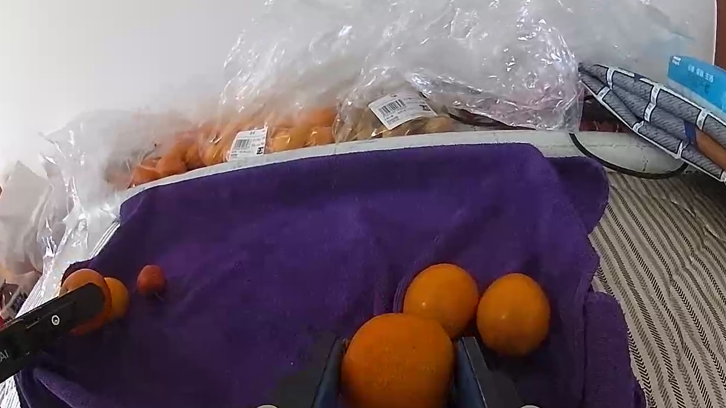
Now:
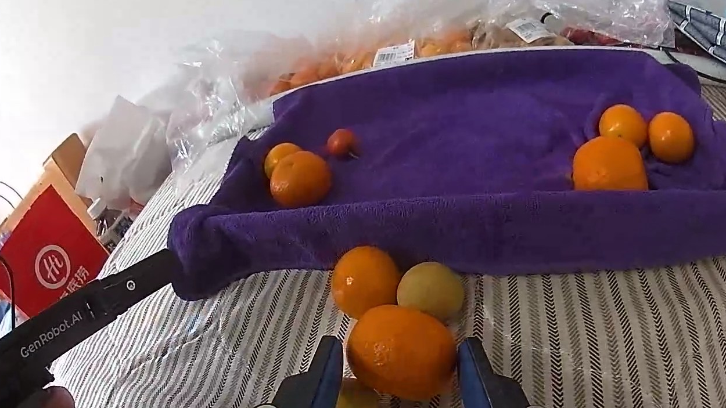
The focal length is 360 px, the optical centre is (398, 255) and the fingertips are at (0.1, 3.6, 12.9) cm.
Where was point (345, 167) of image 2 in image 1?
[151, 311]
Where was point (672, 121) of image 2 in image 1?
[518, 294]
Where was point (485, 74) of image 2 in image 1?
[320, 183]
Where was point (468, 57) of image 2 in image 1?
[303, 161]
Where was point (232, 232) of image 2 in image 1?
[48, 387]
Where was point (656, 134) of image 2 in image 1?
[488, 315]
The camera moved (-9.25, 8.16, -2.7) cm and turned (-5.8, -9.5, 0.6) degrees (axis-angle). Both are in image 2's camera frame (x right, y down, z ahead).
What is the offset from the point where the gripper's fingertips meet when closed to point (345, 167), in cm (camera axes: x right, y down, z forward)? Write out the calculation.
Same point in image 1: (151, 311)
Lens distortion: too large to triangulate
Depth ≈ 25.6 cm
Right of the camera ≈ -3.9 cm
Down from the camera ≈ -6.5 cm
Offset = (right, down, depth) − fingertips = (-3.9, -6.5, 25.6) − (0.1, 3.6, 12.9) = (-4.0, -10.1, 12.7) cm
Between the fingers? no
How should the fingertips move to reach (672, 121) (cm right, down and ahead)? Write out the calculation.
Same point in image 1: (518, 294)
Lens distortion: too large to triangulate
Depth ≈ 15.5 cm
Right of the camera ≈ 16.2 cm
Down from the camera ≈ -7.9 cm
Offset = (right, down, depth) − fingertips = (16.2, -7.9, 15.5) − (0.1, 3.6, 12.9) = (16.1, -11.5, 2.6) cm
Between the fingers? no
